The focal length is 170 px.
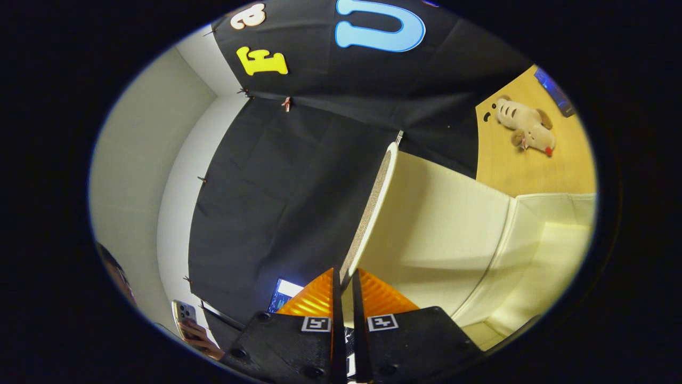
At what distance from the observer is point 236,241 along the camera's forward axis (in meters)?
0.898

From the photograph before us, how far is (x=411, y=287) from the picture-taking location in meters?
0.152

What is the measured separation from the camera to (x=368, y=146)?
88.9cm

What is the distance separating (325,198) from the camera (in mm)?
886

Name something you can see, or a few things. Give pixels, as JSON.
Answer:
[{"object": "cream storage box", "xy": [543, 240]}, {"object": "pale wooden tabletop", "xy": [525, 168]}, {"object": "cream plush toy", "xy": [525, 127]}]

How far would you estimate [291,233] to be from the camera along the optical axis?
88.1 cm

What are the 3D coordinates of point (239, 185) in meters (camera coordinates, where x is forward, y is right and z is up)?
(0.950, -0.668, 0.093)

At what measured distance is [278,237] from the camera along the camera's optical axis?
34.79 inches

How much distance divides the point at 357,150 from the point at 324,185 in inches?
10.71

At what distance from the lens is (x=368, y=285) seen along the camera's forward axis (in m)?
0.108

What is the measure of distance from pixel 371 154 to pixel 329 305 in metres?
0.878

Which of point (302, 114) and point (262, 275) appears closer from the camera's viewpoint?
point (262, 275)

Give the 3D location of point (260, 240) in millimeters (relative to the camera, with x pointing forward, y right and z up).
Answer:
(889, -490, -271)

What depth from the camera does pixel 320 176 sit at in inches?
35.54

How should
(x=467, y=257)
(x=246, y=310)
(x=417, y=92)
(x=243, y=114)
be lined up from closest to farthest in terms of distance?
(x=467, y=257)
(x=417, y=92)
(x=246, y=310)
(x=243, y=114)

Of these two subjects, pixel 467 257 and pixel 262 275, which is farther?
pixel 262 275

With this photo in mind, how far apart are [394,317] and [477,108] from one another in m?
0.889

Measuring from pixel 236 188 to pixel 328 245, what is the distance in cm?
69.6
